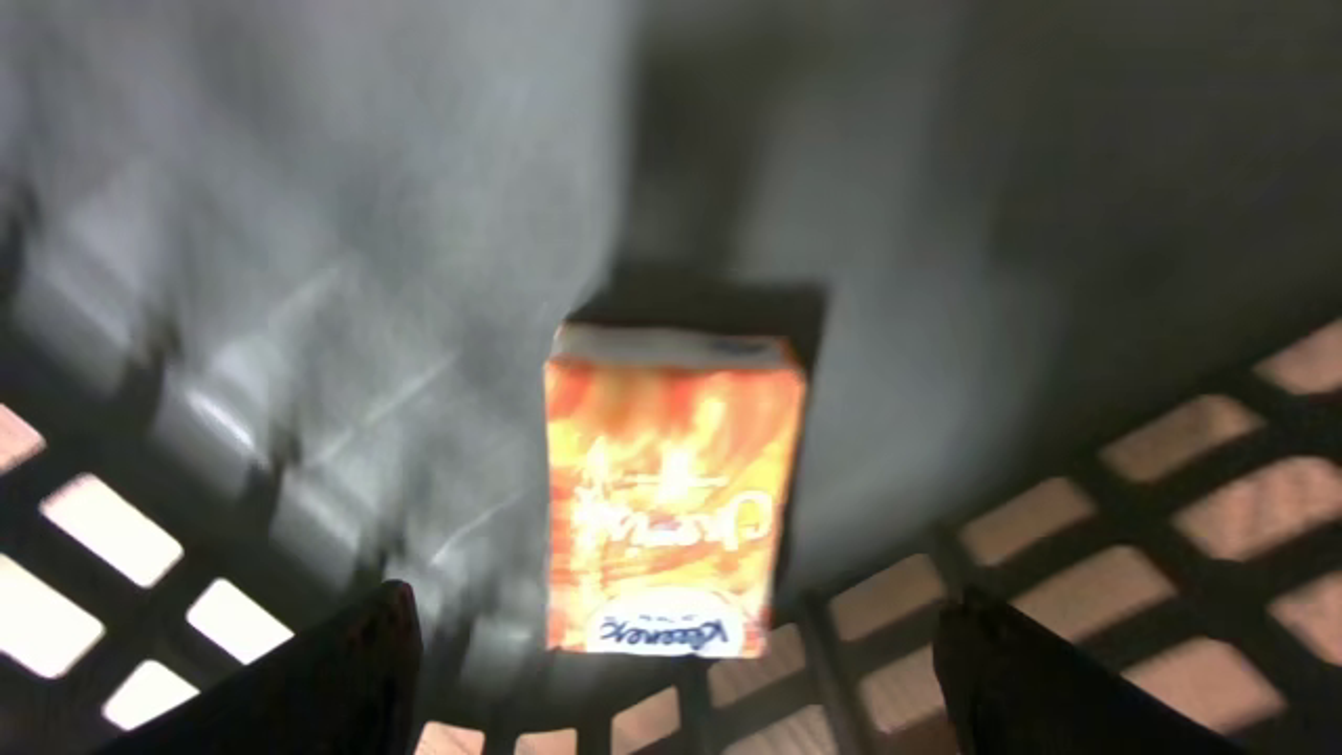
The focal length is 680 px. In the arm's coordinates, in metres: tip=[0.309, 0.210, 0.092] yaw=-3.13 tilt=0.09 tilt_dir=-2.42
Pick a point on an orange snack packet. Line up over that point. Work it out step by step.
Orange snack packet: at (674, 401)
Where the gripper would land: (654, 456)
Error right in the image ~ 0.004 m
Error up in the image ~ 0.012 m
Image right, in the arm's axes = (cos(yaw), sin(yaw)) = (cos(-3.13), sin(-3.13)) = (-1.000, -0.012)
Image up, in the arm's axes = (-sin(yaw), cos(yaw)) = (0.012, -1.000)
Move = error right * image right + error up * image up = 0.004 * (-1.000, -0.012) + 0.012 * (0.012, -1.000) = (-0.004, -0.012) m
Target = tip + move = (0.309, 0.210) + (-0.004, -0.012) = (0.305, 0.198) m
Length of the move = sqrt((-0.004)**2 + (-0.012)**2) = 0.013 m
Lined up to begin with (within 0.02 m)? 0.013 < 0.02, so yes
